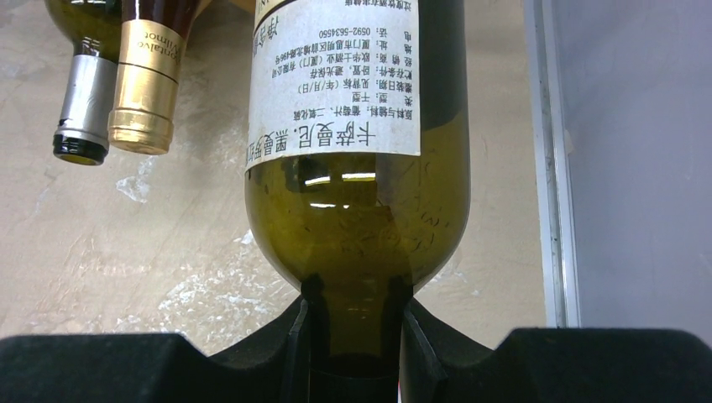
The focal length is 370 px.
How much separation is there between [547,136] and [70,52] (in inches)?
18.19

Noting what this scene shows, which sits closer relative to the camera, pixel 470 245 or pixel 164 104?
pixel 164 104

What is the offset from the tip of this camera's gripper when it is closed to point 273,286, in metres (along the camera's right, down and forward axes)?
(-0.071, 0.031, 0.155)

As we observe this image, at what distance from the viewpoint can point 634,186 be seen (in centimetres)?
27.9

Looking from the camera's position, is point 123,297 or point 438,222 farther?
point 123,297

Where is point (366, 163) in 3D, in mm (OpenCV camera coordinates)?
(1, -11, 90)

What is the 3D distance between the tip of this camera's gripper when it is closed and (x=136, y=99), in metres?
0.144

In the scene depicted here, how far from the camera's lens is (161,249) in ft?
1.007

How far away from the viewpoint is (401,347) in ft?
0.328

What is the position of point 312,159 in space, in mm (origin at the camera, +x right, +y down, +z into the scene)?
(-13, -12, 92)

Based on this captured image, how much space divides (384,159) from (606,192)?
0.296 meters

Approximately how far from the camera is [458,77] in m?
0.107

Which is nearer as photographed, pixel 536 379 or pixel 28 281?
pixel 536 379

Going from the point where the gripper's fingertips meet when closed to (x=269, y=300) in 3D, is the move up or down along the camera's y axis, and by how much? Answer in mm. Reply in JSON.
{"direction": "down", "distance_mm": 41}

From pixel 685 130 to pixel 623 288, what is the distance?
0.397 feet

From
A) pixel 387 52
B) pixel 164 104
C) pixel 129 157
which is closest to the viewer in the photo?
pixel 387 52

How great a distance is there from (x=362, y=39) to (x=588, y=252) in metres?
0.308

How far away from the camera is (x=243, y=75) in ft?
1.111

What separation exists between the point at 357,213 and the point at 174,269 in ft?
0.877

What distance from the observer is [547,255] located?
0.308 m

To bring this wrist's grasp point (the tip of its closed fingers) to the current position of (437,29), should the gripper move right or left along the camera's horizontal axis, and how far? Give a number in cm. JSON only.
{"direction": "right", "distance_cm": 2.3}

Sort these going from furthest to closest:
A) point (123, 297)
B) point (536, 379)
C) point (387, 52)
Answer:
point (123, 297) > point (387, 52) > point (536, 379)

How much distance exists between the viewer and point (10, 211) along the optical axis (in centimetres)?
31.3

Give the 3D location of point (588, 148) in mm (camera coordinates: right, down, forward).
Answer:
(207, -53, 330)

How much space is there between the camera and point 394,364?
10.7 cm

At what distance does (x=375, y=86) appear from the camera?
9.2 cm

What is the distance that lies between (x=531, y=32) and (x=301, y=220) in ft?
1.189
